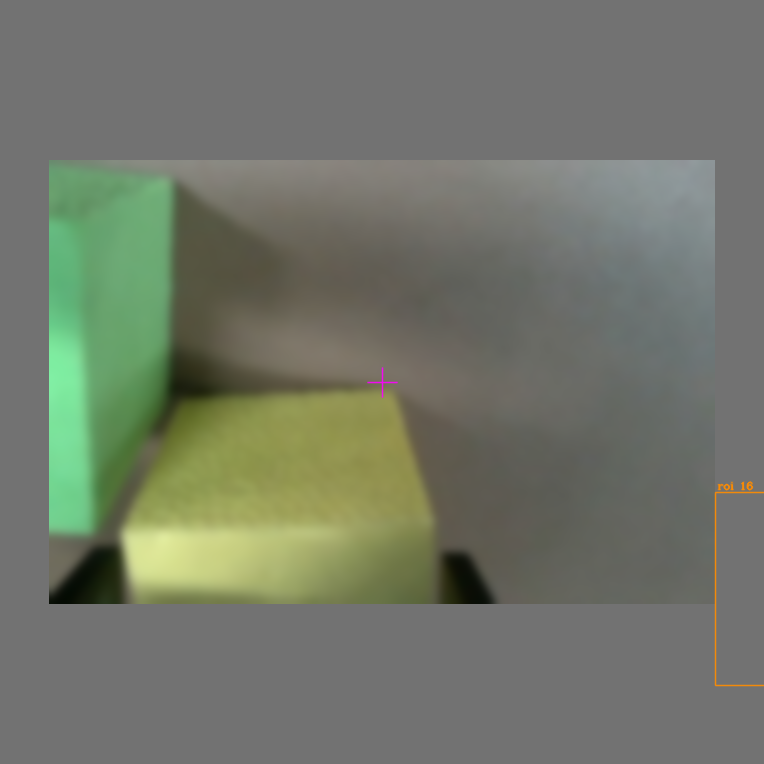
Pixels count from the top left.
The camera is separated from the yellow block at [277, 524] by 110 millimeters.
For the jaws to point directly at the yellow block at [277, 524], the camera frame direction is up.
